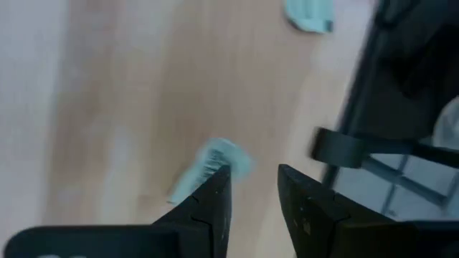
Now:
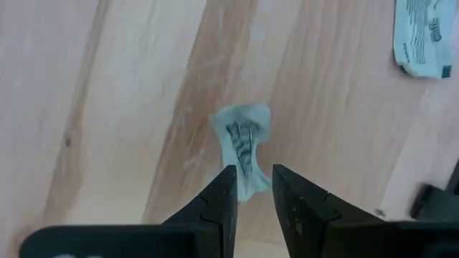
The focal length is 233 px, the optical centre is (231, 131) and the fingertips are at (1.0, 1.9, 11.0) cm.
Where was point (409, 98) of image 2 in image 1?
[302, 51]
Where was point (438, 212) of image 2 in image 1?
[331, 152]
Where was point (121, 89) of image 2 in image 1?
out of view
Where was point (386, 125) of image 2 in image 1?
[283, 78]
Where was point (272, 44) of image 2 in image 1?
out of view
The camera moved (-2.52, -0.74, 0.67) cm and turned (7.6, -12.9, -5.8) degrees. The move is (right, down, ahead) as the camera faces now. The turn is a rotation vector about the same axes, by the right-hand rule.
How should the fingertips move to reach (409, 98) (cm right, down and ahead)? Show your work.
Match in image 1: (302, 51)
Lens distortion: small
With the camera's turn undone = (302, 51) rotated by (-7.6, 12.9, 5.8) degrees = (368, 89)
Shift in x = 368 - 409 = -41 px
Pixels from centre = 368 - 231 = 137 px
Depth = (focal length · move right - pixels from centre · move ahead) / shift = (233 · (-2.52) - 137 · 0.67) / (-41) = (-587.16 - 91.79) / (-41) = -678.95 / (-41) = 16.6 cm
Right of the camera = (x - centre x) · depth / focal length = (409 - 231) · 16.6 / 233 = 12.7 cm
Down from the camera = (y - centre y) · depth / focal length = (98 - 131) · 16.6 / 233 = -2.4 cm
Offset = (right, down, depth) - fingertips = (12.7, -2.4, 16.6) - (1.0, 1.9, 11.0) = (11.7, -4.3, 5.6) cm
Between the fingers? no
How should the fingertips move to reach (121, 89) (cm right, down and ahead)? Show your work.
Match in image 1: out of view, so can't triangulate
Depth by eye ≈ 12.0 cm
Right of the camera = (x - centre x) · depth / focal length = (121 - 231) · 12.0 / 233 = -5.7 cm
Down from the camera = (y - centre y) · depth / focal length = (89 - 131) · 12.0 / 233 = -2.2 cm
Offset = (right, down, depth) - fingertips = (-5.7, -2.2, 12.0) - (1.0, 1.9, 11.0) = (-6.7, -4.1, 1.0) cm
Between the fingers? no
